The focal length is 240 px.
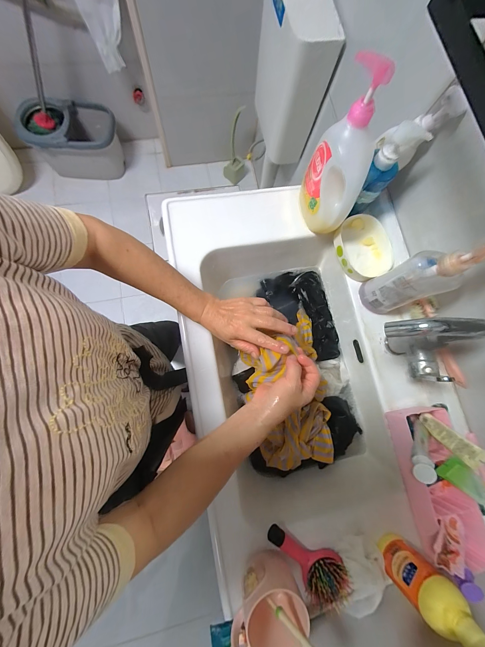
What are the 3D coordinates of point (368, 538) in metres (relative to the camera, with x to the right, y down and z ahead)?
(0.220, 0.375, 0.418)

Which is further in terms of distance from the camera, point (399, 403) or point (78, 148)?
point (78, 148)

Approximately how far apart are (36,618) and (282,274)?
2.011ft

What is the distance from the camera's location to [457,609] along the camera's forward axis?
1.021ft

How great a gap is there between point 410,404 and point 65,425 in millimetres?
575

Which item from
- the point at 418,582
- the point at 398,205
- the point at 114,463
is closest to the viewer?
the point at 114,463

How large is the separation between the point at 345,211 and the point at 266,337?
0.950 ft

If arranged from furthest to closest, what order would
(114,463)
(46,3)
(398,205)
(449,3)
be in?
(46,3)
(398,205)
(449,3)
(114,463)

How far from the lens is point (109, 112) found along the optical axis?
1356 mm

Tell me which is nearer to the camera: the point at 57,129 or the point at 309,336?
the point at 309,336

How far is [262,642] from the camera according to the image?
1.040 feet

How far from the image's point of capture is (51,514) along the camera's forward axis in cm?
16.8

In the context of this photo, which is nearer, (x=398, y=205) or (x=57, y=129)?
(x=398, y=205)

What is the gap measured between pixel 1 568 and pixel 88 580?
83 mm

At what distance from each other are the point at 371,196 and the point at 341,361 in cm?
36.1

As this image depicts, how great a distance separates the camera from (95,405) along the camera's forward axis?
0.229 metres

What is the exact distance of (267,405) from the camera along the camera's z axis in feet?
1.087

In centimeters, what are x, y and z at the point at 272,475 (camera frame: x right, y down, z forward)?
(6.7, 33.3, 52.5)

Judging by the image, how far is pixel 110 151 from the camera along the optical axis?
1.419m

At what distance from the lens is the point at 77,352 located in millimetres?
229

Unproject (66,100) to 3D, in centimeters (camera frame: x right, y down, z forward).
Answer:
(-98.0, -123.7, 133.9)

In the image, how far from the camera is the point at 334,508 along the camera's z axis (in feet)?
1.437

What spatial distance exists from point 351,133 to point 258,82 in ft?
2.307
